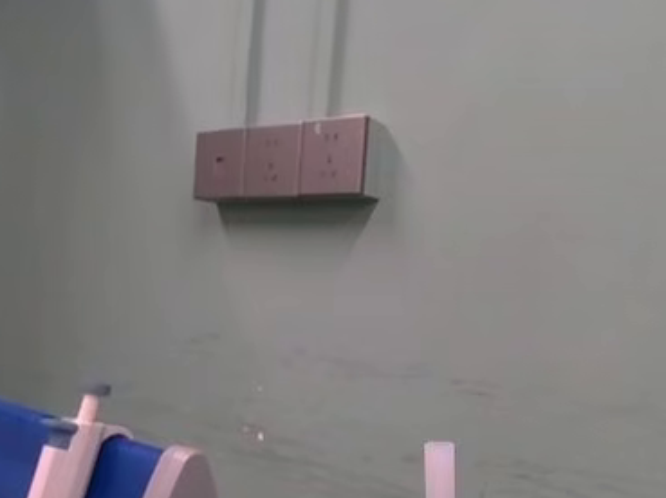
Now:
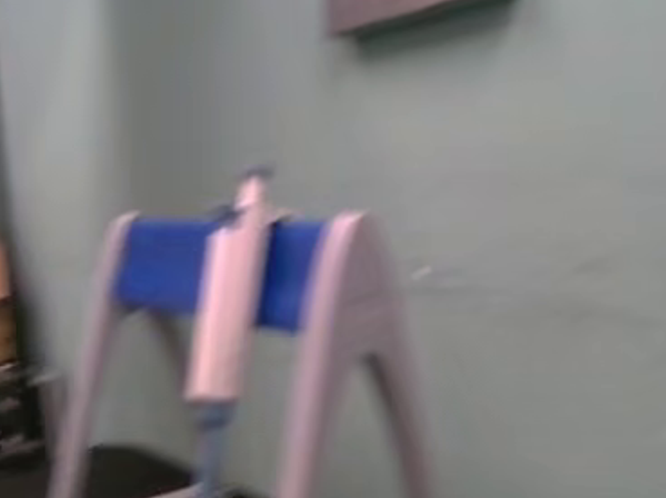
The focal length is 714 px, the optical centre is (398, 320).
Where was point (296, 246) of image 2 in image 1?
[124, 468]
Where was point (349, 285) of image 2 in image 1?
out of view
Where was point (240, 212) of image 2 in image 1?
[70, 430]
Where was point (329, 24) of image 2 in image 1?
[195, 189]
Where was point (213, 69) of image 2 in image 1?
[76, 199]
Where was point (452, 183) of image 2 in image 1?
[299, 358]
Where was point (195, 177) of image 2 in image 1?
[40, 301]
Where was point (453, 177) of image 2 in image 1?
[301, 353]
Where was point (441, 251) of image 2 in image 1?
[281, 421]
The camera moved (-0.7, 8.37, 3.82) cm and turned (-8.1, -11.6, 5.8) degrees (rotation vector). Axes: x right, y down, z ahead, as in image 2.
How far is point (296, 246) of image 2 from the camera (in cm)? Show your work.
Same point in image 1: (124, 468)
Lens distortion: small
Without the rotation = (124, 468) rotated by (8.1, 11.6, -5.8) degrees = (294, 378)
Shift in y = 378 − 246 = 132 px
Pixels from centre = 378 − 320 = 58 px
Depth = (focal length × move down − pixels from centre × move ahead) ÷ shift = (714 × 8.37 − 58 × 3.82) ÷ 132 = (5976.18 − 221.56) ÷ 132 = 5754.62 ÷ 132 = 43.6 cm
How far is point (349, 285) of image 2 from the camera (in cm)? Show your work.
Same point in image 1: out of view, so can't triangulate
Estimated depth ≈ 39.6 cm
